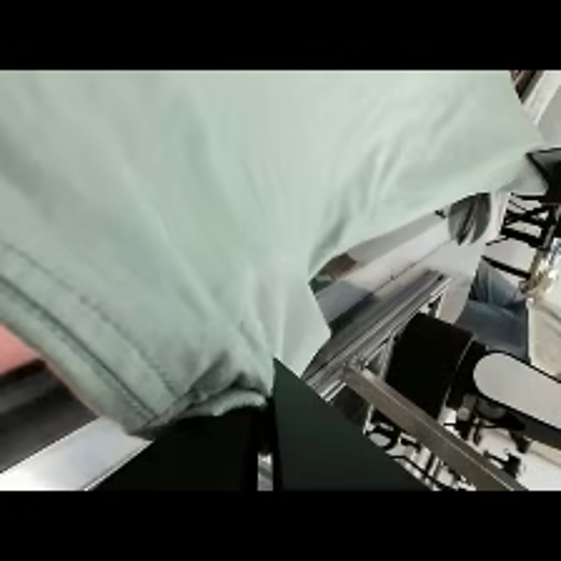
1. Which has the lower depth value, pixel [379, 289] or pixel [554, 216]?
Pixel [379, 289] sits closer.
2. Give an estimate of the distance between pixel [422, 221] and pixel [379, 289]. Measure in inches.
It's about 3.8 inches.
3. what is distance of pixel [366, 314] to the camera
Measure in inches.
It's about 24.0 inches away.
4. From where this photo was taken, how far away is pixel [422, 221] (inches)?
25.6 inches, roughly.
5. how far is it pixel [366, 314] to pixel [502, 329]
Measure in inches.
Just about 66.2 inches.
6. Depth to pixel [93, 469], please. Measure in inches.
I'd say 11.6 inches.
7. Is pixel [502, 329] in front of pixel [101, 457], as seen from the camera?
no
